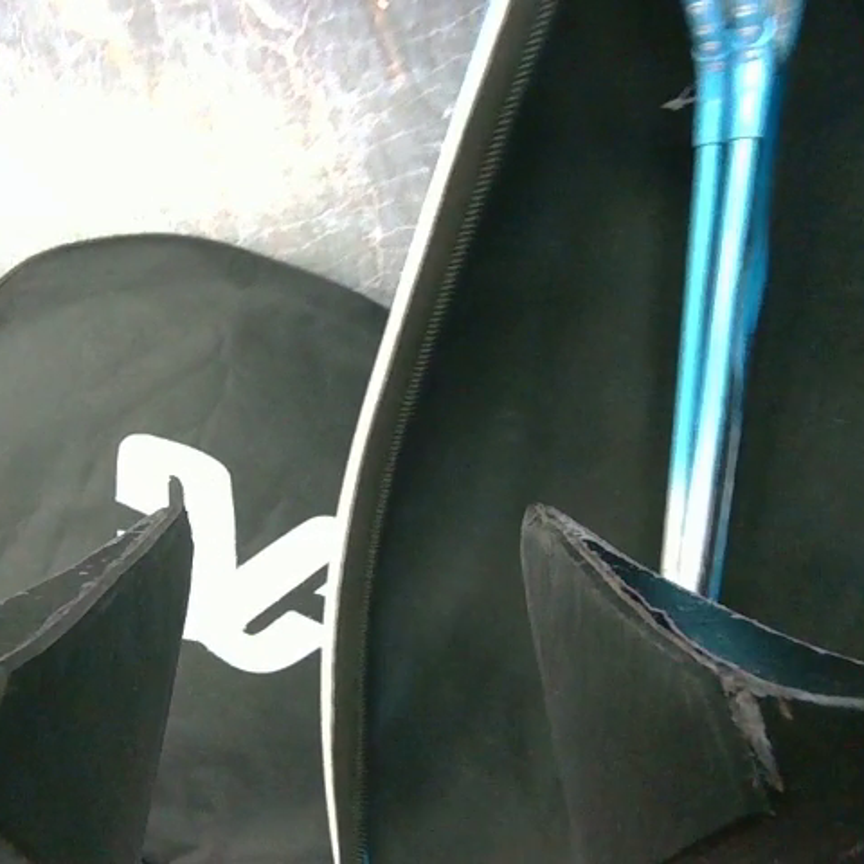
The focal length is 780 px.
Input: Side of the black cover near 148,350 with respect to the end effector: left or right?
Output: Left.
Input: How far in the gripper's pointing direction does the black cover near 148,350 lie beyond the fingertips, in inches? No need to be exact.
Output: 5 in.
